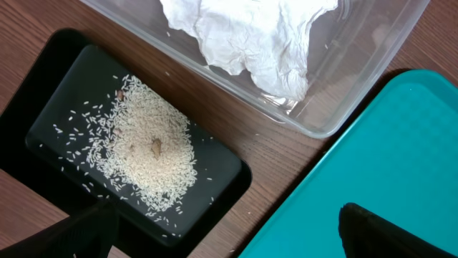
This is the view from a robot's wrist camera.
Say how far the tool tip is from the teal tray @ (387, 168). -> 11.8 inches
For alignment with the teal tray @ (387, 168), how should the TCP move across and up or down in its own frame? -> right 8.3 inches and down 4.3 inches
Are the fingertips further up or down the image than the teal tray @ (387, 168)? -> down
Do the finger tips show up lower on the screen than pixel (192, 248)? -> no
